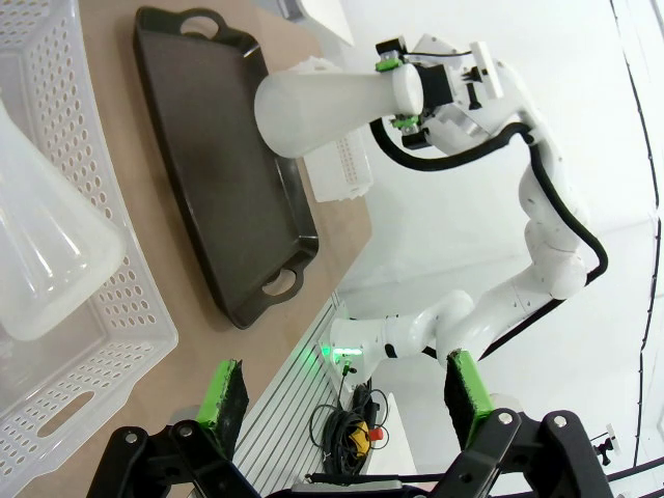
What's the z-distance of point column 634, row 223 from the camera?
1342 mm
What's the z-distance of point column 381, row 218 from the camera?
1768 mm
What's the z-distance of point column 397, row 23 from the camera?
1416 mm
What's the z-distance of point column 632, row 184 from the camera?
1291 mm
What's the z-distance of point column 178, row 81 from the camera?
401 mm
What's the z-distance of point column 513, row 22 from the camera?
1251 mm
